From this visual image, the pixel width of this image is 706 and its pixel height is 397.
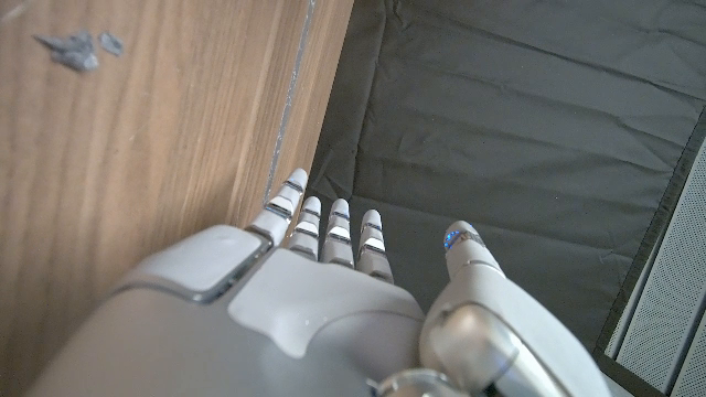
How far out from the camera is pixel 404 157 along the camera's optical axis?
563 mm

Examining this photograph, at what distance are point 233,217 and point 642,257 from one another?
37.10 inches

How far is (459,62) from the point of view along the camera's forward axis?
21.09 inches

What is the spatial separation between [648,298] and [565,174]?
1.080 meters

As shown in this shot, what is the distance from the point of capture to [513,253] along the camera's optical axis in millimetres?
612

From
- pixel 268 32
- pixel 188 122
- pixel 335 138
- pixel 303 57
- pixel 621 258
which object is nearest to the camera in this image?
pixel 188 122

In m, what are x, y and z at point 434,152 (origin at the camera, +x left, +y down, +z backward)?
(-0.177, -0.116, -0.564)

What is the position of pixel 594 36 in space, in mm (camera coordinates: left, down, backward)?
(-521, -346, -539)

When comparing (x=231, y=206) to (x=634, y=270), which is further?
(x=634, y=270)

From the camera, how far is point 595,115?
565 millimetres

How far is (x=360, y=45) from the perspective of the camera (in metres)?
0.523

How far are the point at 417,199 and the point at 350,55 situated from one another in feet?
1.076

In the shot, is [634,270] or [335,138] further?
[634,270]

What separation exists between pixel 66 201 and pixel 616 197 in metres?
0.898

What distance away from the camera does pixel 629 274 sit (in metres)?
0.636

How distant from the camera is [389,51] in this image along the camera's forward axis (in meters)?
0.527

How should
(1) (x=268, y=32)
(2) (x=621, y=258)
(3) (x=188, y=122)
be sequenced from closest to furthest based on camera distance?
1. (3) (x=188, y=122)
2. (1) (x=268, y=32)
3. (2) (x=621, y=258)

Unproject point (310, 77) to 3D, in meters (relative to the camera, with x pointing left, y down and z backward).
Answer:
(0.067, -0.171, -0.350)

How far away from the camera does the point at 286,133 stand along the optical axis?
0.306 metres

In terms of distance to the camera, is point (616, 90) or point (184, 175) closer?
point (184, 175)

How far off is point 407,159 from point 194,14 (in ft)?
1.594

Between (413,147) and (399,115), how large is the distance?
0.072 m

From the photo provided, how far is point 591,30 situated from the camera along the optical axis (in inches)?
21.15
